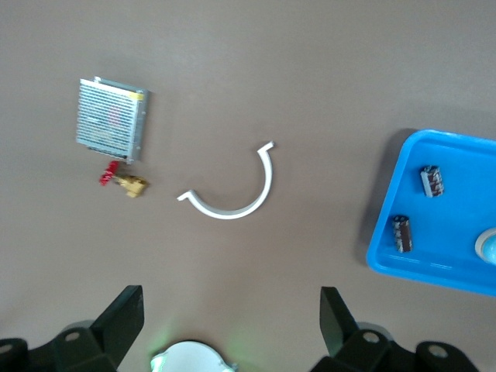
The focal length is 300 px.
How far in front of the tool tip does the capacitor at (x=400, y=221) sit along the tool axis, ignoring sideways offset? Report lengths in millimetres. Number only.

352

Is the perforated metal box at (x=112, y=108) leftwards compared to the claw? Reply YES or NO.

YES

Exercise: find the lateral displacement from the fingertips to the capacitor at (x=400, y=221). Report lengths in millimetres. Number only. Use signs: + is right.

+268

How far ahead of the fingertips is the perforated metal box, measured along the gripper's pointing direction? Report lengths in millimetres. Number only.

353

